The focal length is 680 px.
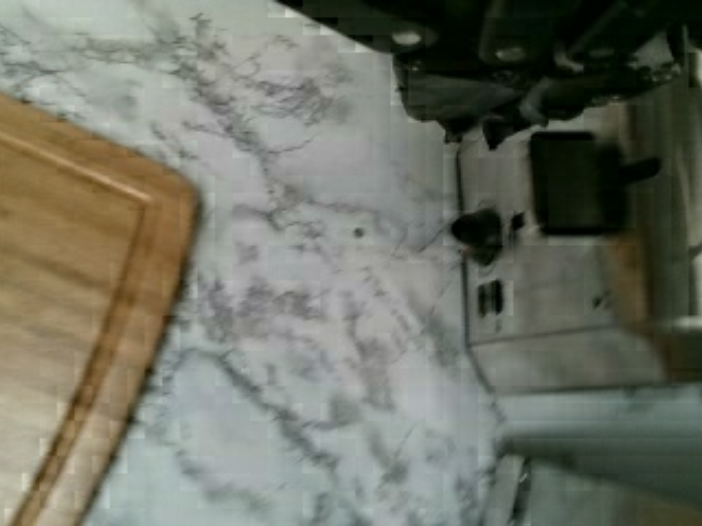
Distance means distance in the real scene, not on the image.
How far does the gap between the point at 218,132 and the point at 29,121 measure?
9.4cm

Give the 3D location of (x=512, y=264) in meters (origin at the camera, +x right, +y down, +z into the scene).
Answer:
(0.076, 0.001, 0.319)

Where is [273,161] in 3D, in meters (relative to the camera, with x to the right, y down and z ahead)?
(-0.044, -0.058, 0.383)

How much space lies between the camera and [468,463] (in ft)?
1.245

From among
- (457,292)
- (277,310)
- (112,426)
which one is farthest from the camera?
(457,292)

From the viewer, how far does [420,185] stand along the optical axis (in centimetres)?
40.1

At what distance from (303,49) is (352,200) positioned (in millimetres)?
95

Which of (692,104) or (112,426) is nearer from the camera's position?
(692,104)

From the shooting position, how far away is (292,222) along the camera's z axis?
1.244 ft

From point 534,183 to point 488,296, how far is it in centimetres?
11.0

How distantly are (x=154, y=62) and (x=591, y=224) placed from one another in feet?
0.842

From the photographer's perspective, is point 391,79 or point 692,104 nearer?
point 692,104

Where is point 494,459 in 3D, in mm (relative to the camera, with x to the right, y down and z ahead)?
(81, 111, 384)

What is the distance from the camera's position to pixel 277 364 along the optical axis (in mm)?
364

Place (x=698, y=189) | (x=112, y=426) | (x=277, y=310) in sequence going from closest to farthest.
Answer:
(x=698, y=189)
(x=112, y=426)
(x=277, y=310)

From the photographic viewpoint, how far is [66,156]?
33.9 centimetres

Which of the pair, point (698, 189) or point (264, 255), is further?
point (264, 255)

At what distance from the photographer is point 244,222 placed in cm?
37.3

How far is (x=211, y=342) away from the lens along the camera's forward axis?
358 millimetres

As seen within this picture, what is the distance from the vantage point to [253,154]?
38.1 cm

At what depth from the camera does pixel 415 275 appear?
1.282ft

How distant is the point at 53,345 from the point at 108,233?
5.9 cm

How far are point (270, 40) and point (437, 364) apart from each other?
8.32 inches
